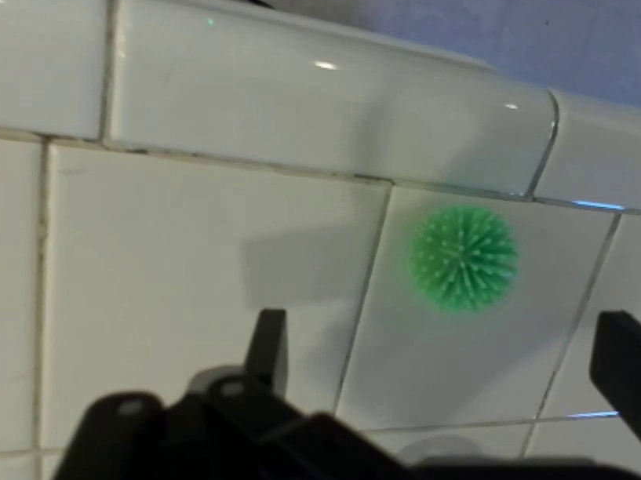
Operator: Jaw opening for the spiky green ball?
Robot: About 3.6 centimetres
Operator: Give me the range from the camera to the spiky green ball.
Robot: About 19.4 centimetres
